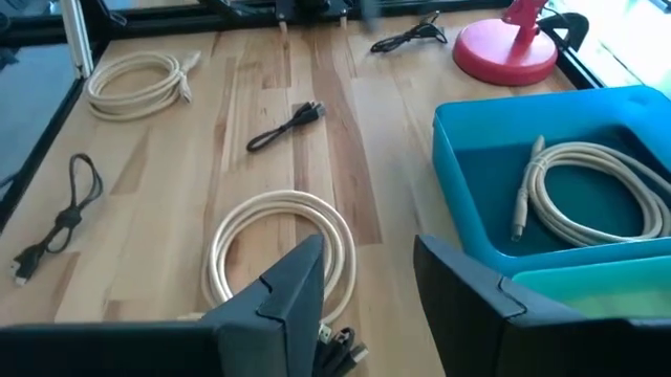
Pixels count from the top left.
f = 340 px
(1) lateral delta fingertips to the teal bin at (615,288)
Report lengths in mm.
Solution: 230 right
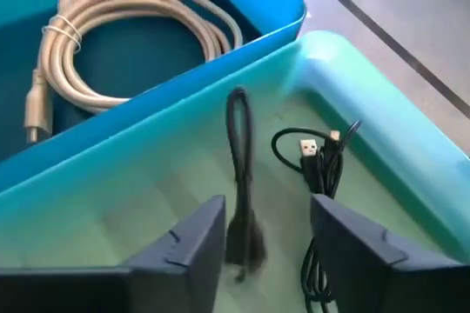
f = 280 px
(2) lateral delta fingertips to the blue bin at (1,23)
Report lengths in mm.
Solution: 217 left
